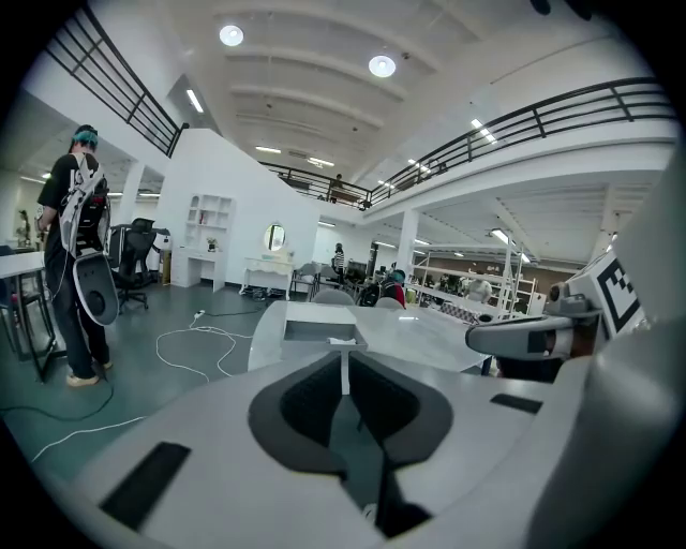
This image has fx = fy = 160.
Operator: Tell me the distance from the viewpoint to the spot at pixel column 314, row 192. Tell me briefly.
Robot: Around 17.3 feet.
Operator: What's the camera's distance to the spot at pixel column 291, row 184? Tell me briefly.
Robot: I'd estimate 16.0 feet.
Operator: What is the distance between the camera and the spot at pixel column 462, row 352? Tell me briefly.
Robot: Approximately 1.7 feet.
